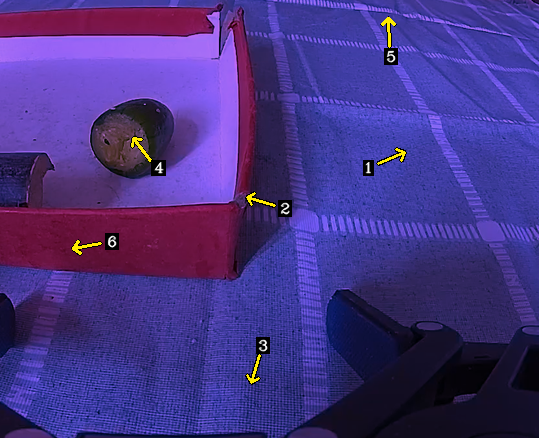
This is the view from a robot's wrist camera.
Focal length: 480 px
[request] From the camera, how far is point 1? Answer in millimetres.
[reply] 248
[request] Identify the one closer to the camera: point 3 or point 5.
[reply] point 3
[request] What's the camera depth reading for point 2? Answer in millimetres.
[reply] 153
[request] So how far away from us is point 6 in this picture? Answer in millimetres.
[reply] 151
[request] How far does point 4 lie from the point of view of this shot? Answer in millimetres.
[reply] 191
